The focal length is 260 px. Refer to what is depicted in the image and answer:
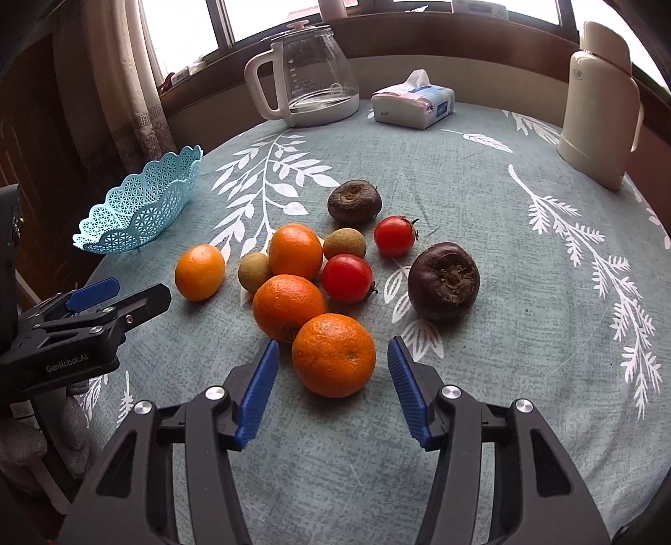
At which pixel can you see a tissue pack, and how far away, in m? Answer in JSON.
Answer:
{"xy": [413, 105], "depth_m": 0.295}

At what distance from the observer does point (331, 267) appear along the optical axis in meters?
0.15

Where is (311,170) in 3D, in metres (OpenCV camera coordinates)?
(-0.026, -0.122, 0.279)

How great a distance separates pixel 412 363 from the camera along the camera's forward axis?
0.305 feet

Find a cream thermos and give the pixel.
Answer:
(600,107)

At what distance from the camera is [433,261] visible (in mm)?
130

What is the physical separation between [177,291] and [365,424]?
0.598ft

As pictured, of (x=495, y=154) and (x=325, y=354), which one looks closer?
(x=325, y=354)

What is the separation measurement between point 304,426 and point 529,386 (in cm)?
12.1

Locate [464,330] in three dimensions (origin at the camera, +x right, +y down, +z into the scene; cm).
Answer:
(7.4, 3.0, 13.1)

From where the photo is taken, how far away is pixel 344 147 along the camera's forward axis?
0.30 metres

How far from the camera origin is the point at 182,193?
0.24 meters

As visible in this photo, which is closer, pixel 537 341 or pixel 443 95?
pixel 537 341

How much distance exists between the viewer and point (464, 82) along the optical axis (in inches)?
15.57

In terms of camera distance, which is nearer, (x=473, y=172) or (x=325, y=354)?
(x=325, y=354)

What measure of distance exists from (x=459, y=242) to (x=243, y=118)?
0.81m

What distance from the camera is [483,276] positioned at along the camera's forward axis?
5.86 inches

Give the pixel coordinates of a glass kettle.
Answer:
(308, 77)

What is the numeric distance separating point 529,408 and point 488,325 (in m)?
0.07

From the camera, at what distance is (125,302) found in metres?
0.11
